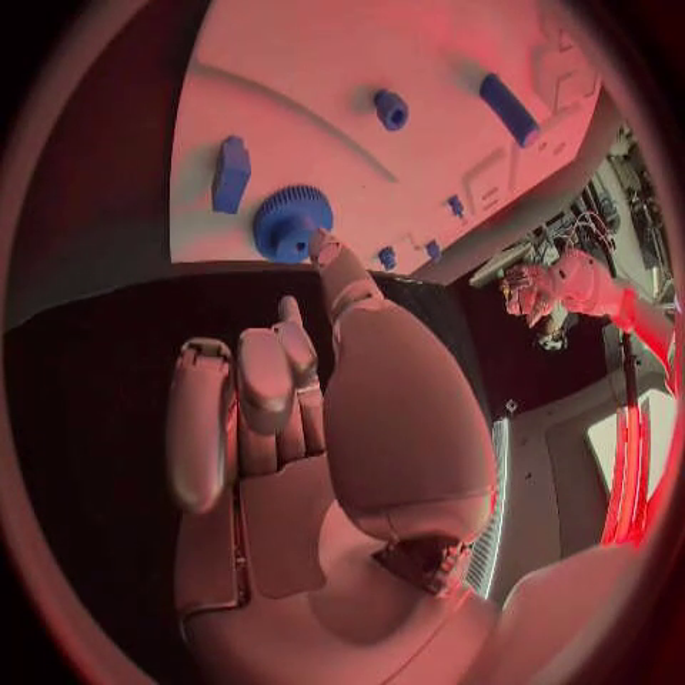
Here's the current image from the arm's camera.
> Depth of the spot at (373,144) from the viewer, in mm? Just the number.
87
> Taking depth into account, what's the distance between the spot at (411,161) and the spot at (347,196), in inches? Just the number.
2.1
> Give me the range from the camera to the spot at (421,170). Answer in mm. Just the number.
123
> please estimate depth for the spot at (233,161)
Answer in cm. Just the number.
6.2
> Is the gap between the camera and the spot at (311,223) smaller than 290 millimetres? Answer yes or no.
yes
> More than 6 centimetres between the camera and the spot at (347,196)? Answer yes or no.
yes
